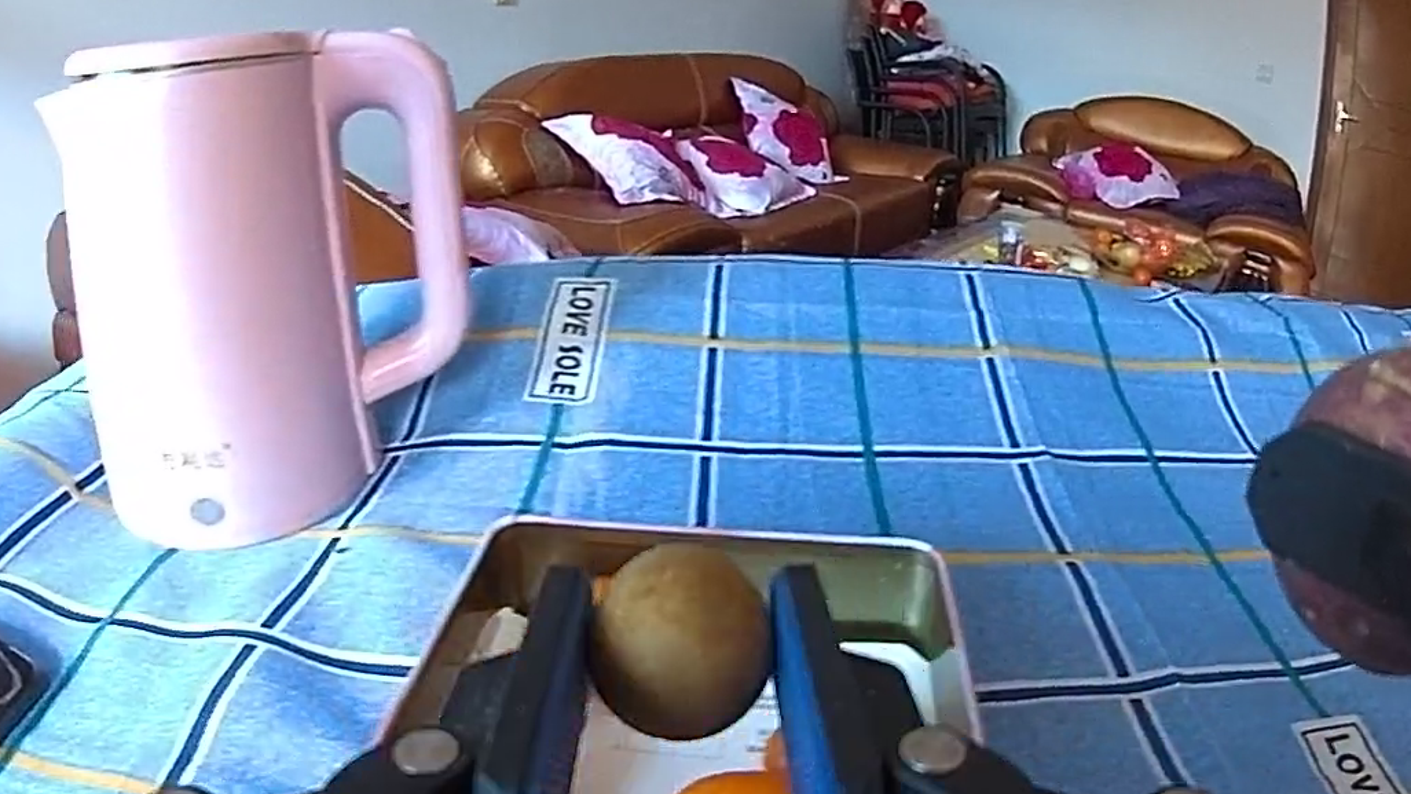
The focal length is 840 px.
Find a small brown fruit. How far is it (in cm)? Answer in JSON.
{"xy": [680, 640], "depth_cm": 10.5}
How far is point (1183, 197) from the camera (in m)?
2.982
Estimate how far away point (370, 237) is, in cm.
108.7
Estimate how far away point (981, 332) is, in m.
0.462
